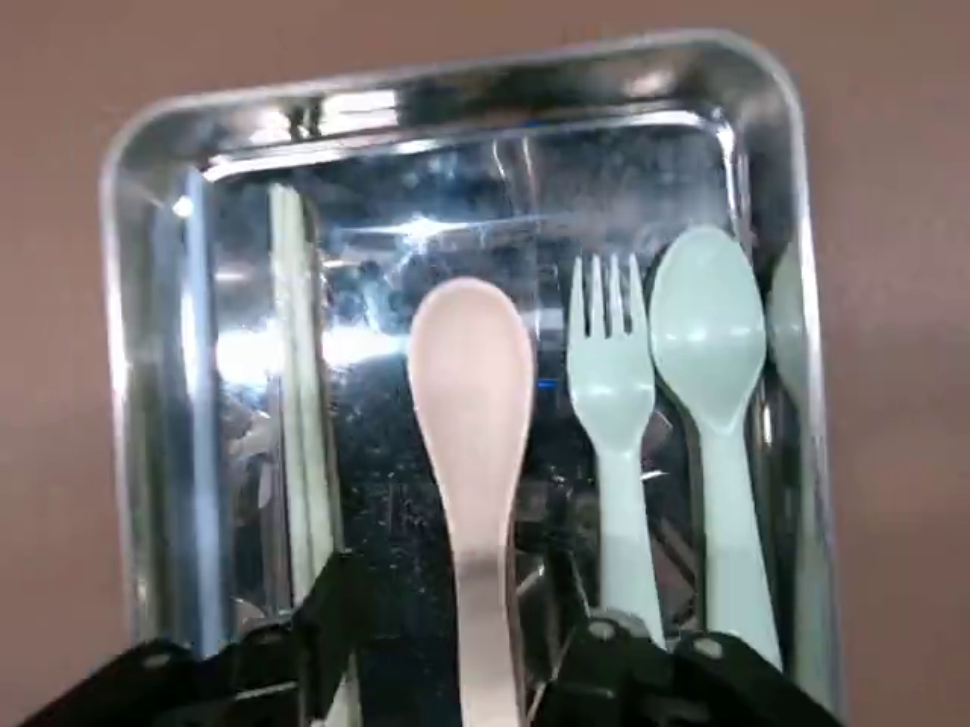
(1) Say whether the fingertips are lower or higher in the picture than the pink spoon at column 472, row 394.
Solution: The fingertips are lower in the picture.
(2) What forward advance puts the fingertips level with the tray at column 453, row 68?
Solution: 2.6 cm ahead.
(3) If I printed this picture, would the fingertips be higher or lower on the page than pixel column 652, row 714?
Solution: In the picture, the fingertips appear higher than pixel column 652, row 714.
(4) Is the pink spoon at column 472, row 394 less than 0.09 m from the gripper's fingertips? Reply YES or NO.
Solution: YES
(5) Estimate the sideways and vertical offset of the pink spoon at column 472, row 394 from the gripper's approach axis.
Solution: It's 0.4 cm right and 4.4 cm up.
